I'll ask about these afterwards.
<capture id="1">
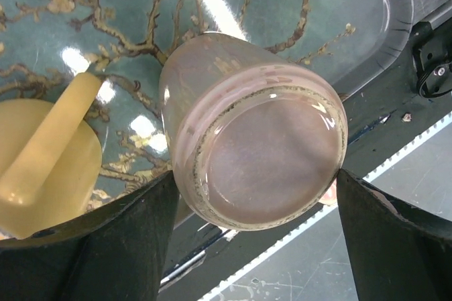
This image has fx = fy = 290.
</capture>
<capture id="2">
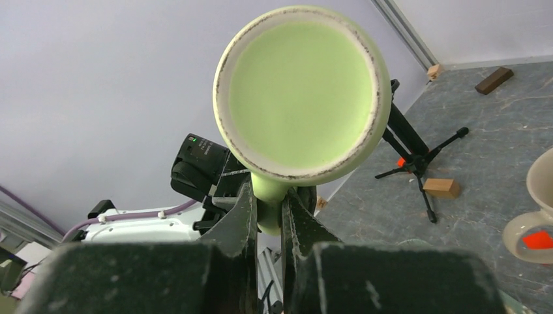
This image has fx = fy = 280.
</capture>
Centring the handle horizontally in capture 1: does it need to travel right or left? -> right
